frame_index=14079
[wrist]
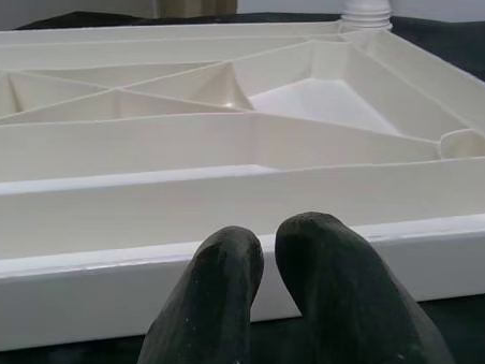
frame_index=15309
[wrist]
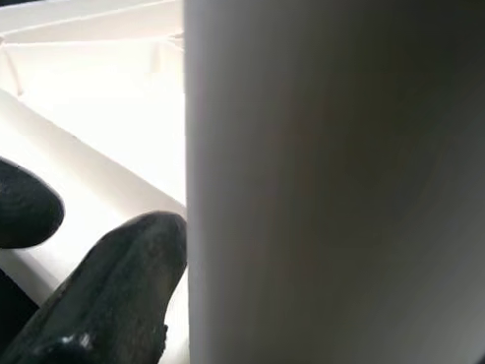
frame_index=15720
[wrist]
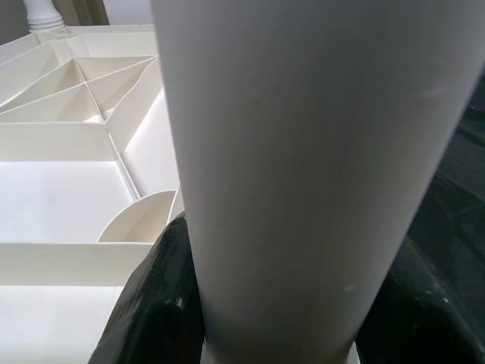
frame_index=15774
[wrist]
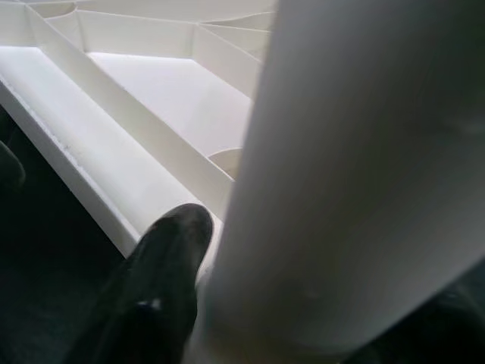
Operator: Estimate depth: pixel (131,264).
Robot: 2.5 inches.
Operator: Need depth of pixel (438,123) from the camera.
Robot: 3.2 inches.
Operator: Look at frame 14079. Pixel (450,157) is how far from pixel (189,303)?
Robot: 6.6 inches.
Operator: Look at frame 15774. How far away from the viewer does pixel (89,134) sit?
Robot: 6.4 inches.
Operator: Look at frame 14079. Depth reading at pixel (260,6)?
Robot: 22.4 inches.
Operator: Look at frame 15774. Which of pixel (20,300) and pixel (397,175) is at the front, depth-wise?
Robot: Pixel (397,175).
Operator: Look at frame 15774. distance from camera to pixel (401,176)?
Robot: 3.4 inches.
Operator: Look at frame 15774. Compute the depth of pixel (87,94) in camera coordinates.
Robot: 7.0 inches.
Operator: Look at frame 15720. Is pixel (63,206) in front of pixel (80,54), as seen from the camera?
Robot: Yes.
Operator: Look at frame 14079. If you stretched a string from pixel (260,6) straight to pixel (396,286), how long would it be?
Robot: 21.8 inches.
